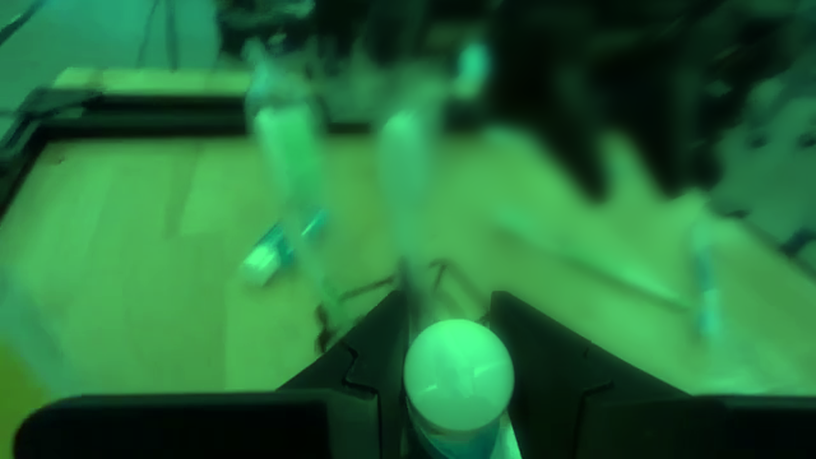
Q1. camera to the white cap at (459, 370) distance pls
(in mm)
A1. 78 millimetres

